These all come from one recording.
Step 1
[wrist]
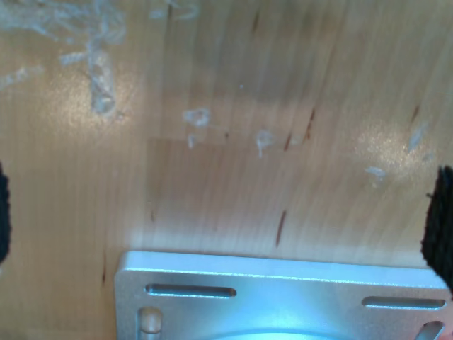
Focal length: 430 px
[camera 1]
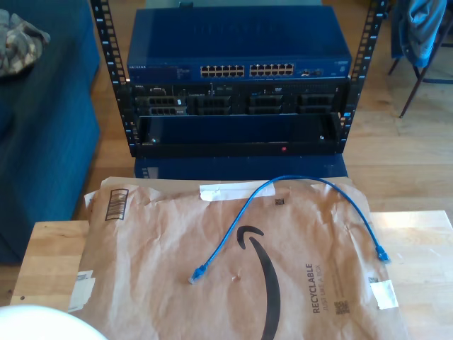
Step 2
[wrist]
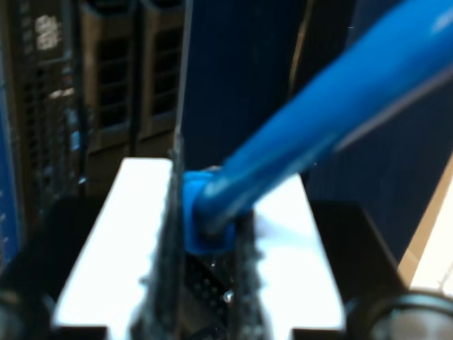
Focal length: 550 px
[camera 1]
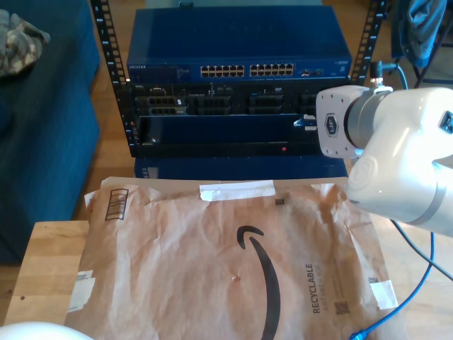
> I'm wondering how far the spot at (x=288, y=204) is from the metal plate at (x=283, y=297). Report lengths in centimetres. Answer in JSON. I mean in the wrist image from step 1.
{"result_cm": 3.7}
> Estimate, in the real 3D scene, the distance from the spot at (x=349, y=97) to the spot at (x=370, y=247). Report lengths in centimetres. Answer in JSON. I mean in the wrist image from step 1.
{"result_cm": 5.7}
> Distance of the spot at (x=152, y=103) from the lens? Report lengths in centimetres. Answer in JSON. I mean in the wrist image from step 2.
{"result_cm": 27.1}
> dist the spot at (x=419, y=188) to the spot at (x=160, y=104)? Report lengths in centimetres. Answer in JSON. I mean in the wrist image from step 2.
{"result_cm": 15.6}
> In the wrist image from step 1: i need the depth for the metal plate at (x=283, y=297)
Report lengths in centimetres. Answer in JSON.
{"result_cm": 14.8}
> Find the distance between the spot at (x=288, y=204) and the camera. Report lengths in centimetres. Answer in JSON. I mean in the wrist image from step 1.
{"result_cm": 13.1}
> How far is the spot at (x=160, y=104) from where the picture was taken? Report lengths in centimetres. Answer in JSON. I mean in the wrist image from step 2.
{"result_cm": 27.5}
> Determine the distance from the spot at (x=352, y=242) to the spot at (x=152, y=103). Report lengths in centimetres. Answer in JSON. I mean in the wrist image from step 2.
{"result_cm": 20.0}
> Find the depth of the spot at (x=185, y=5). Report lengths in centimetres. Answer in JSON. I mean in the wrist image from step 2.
{"result_cm": 25.6}
